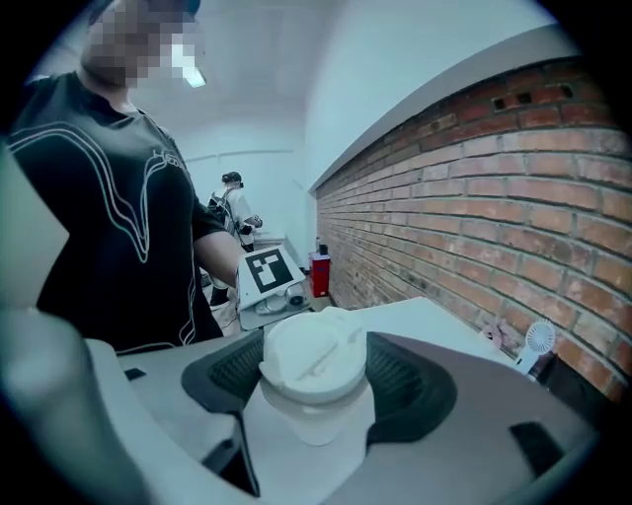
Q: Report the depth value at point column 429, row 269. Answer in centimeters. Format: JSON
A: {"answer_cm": 46.4}
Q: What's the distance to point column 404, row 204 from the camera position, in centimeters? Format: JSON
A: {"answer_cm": 56.3}
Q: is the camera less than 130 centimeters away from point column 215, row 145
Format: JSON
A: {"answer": false}
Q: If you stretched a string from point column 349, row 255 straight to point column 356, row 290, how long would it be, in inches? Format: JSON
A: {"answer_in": 11.1}
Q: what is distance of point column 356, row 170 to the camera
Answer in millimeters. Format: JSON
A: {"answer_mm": 928}
